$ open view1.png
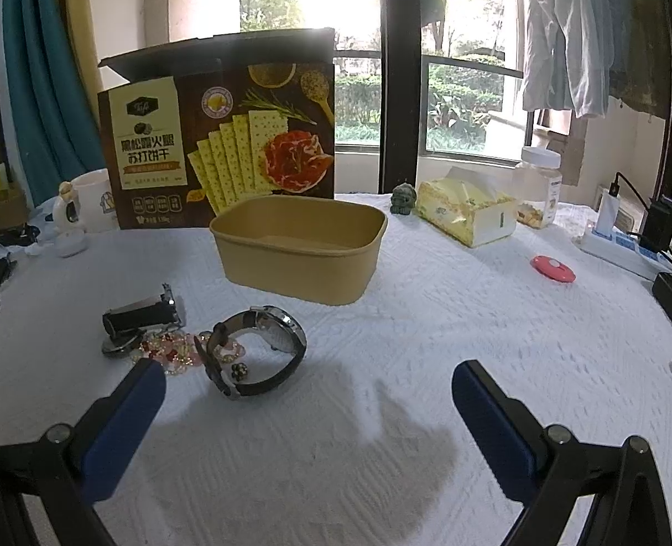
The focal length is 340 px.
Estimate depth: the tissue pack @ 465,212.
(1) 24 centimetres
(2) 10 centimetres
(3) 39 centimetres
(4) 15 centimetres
3
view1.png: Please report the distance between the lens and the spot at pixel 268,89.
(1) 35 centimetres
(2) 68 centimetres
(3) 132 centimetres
1
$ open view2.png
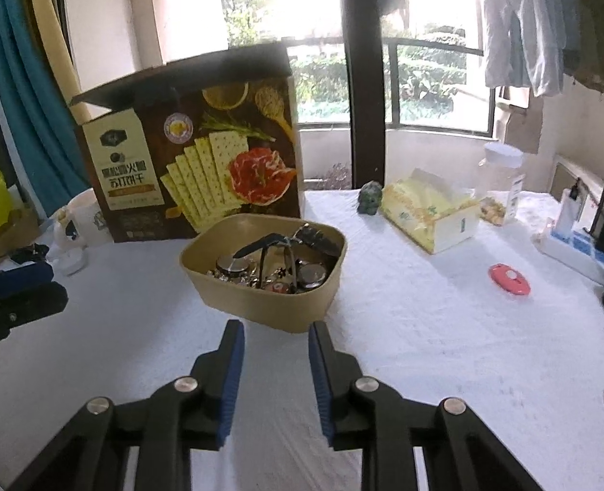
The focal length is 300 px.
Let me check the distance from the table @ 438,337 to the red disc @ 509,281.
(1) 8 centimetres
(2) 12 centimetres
2
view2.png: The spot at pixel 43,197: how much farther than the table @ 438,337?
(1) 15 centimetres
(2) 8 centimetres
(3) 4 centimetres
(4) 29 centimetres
4
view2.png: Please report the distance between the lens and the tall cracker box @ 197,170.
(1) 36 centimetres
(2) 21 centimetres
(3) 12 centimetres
1
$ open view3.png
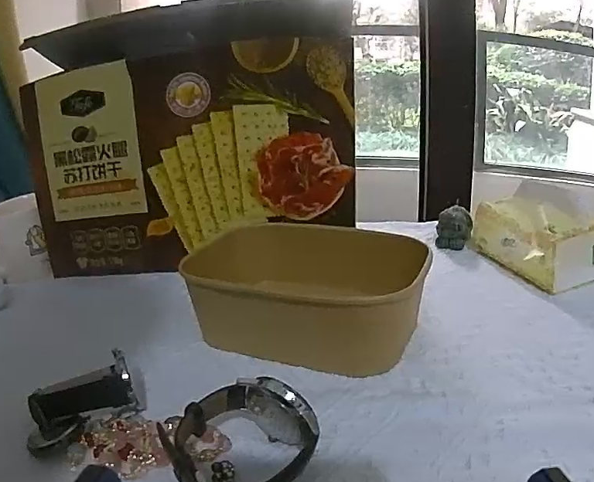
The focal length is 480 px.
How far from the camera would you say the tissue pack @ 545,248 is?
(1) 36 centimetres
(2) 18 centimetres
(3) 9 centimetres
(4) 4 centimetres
1
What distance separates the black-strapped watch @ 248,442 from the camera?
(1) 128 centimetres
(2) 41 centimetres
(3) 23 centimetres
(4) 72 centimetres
3
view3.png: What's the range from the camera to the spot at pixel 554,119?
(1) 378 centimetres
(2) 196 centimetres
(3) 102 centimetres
2
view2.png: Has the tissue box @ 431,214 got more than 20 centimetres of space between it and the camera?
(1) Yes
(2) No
1
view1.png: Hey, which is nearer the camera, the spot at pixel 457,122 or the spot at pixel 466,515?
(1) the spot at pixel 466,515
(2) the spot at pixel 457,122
1
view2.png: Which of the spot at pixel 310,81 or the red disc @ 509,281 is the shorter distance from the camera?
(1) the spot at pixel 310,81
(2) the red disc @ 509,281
2
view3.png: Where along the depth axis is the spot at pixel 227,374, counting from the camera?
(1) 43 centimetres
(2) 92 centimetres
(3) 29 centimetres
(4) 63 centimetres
3
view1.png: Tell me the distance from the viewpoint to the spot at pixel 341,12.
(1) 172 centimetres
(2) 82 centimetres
1
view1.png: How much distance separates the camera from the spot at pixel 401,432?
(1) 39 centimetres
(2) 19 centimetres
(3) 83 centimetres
2
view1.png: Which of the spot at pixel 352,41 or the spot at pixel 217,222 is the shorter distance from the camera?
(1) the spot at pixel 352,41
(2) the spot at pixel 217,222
2
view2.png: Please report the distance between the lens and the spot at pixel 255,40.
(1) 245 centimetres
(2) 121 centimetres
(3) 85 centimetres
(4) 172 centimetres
4
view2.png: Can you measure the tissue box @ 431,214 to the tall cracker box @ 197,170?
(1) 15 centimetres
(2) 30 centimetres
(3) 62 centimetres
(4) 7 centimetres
2
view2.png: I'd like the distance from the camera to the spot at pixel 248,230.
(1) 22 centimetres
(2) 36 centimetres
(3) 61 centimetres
2
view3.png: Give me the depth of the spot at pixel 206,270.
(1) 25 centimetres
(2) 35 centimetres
2
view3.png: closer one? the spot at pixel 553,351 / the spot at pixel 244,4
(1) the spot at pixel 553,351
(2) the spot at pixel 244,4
1
